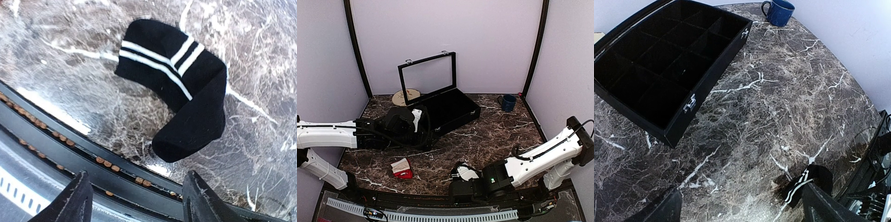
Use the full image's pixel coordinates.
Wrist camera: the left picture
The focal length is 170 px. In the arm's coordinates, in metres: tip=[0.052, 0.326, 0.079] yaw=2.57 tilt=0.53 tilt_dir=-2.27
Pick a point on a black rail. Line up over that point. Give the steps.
Black rail: pixel (81, 154)
Where the gripper would land: (132, 163)
Gap right in the image: about -0.050 m
Gap up in the image: about 0.008 m
Image right, in the arm's axes = (cos(yaw), sin(yaw)) = (cos(2.57), sin(2.57)) = (-0.841, 0.541)
Image up, in the arm's axes = (-sin(yaw), cos(yaw)) = (-0.541, -0.841)
Move = gap right * image right + gap up * image up = -0.050 * (-0.841, 0.541) + 0.008 * (-0.541, -0.841) = (0.038, -0.034) m
New position = tip + move = (0.052, 0.326) + (0.038, -0.034) = (0.090, 0.292) m
Length of the move = sqrt(0.038^2 + (-0.034)^2) = 0.051 m
Lined up already (within 0.02 m)? 0.051 >= 0.02, so no
